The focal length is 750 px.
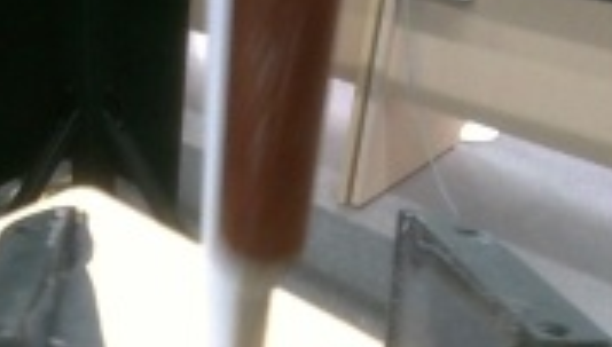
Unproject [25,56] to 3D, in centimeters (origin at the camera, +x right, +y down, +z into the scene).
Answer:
(-51.6, -21.8, 132.3)

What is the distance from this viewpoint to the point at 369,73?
2045mm

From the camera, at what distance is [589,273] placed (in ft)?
6.985

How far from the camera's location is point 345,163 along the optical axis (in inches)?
87.17

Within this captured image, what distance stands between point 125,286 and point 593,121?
4.751 ft

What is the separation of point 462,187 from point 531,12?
0.781 metres

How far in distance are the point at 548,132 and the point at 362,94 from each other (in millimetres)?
472

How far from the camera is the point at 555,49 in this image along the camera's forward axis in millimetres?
1792

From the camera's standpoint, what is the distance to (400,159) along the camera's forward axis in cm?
232.2

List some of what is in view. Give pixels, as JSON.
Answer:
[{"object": "brown handle", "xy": [283, 22]}]

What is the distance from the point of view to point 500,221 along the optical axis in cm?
230.6

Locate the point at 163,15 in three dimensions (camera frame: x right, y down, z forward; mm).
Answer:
(-291, -320, 1501)

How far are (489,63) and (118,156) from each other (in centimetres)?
90.5

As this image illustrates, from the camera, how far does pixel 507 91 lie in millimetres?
1884

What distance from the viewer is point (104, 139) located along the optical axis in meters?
1.554
